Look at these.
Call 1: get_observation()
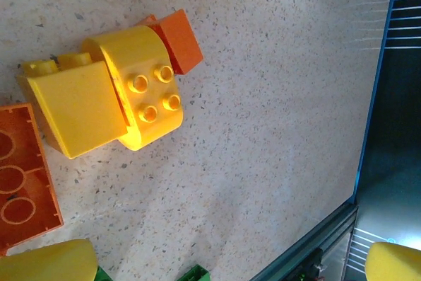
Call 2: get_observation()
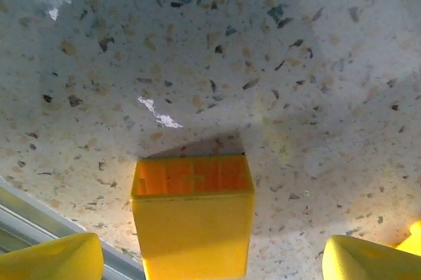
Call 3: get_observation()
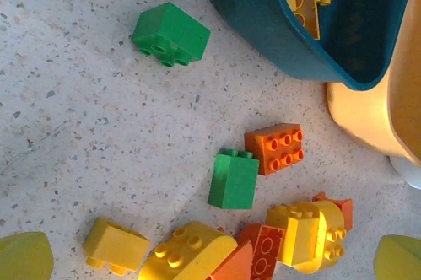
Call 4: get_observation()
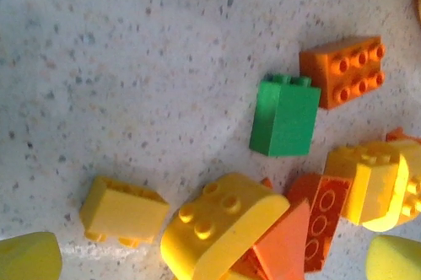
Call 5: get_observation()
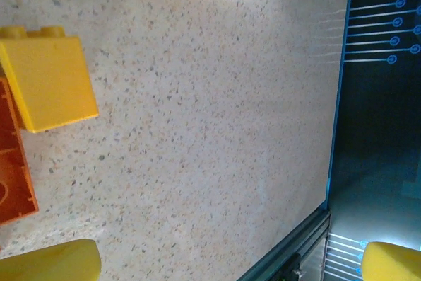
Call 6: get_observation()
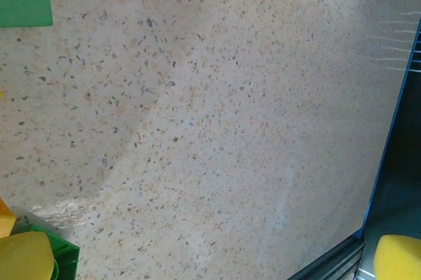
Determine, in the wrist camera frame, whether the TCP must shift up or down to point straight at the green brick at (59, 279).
The answer is down.

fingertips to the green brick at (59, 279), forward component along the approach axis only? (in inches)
1.3 inches.

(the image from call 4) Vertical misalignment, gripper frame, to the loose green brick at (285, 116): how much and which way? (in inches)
Jog 0.1 inches up.

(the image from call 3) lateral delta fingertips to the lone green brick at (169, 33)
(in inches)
Should be 0.9 inches left.

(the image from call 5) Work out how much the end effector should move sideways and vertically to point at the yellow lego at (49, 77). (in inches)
Approximately 3.2 inches left and 1.9 inches up.

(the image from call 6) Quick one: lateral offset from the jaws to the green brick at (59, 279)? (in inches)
2.8 inches left, more or less.

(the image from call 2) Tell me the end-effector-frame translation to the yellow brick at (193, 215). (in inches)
Roughly 0.2 inches left, 0.5 inches up and 0.0 inches forward.

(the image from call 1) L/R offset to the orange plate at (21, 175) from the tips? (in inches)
Maybe 3.7 inches left.

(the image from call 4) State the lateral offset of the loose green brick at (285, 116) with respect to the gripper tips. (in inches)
It comes to 1.5 inches right.

